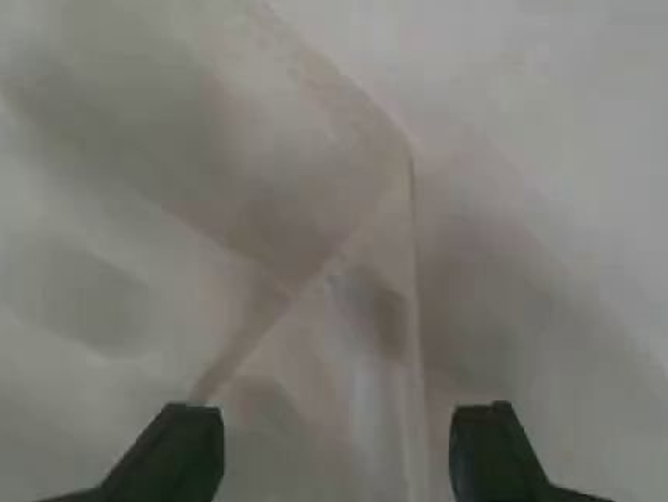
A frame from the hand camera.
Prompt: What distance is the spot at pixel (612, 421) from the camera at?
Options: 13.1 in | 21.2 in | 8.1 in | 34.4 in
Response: 8.1 in

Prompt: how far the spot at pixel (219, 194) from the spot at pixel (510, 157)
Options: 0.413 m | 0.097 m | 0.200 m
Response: 0.097 m

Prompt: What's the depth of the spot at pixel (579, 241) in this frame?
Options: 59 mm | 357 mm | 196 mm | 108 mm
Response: 196 mm

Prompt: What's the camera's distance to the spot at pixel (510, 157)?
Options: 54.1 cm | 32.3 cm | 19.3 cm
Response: 19.3 cm

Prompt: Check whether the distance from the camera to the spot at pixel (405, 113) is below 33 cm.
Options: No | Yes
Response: Yes

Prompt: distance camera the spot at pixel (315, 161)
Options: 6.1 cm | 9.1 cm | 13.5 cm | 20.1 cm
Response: 20.1 cm

